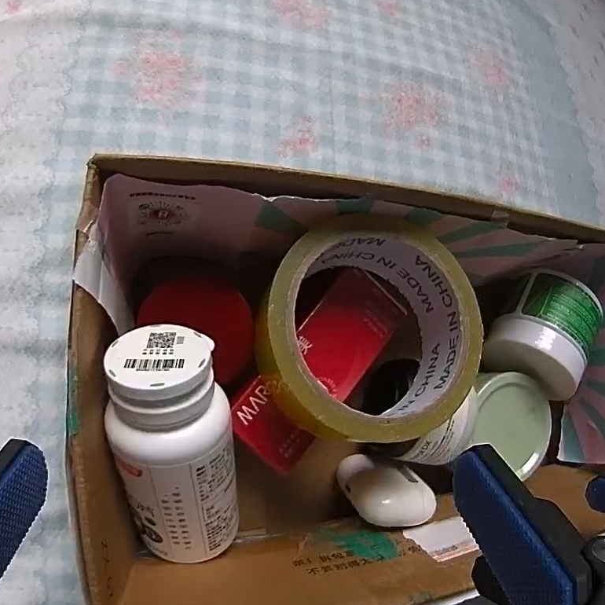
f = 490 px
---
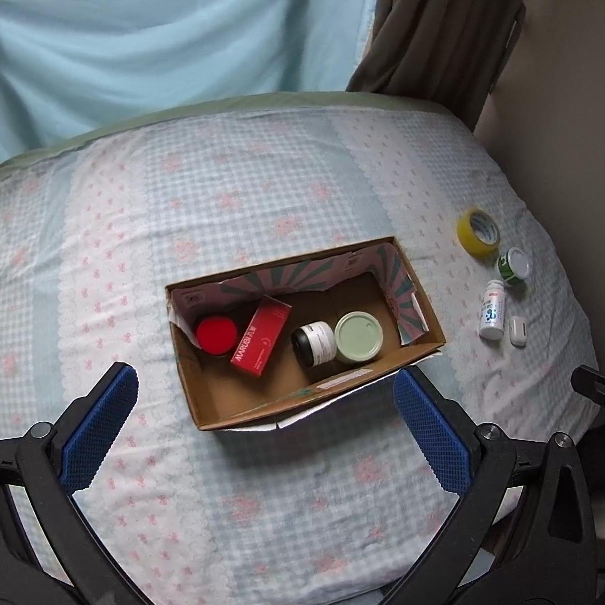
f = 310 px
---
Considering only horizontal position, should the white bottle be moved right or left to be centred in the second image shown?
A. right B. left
B. left
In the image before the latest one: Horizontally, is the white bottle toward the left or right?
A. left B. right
A. left
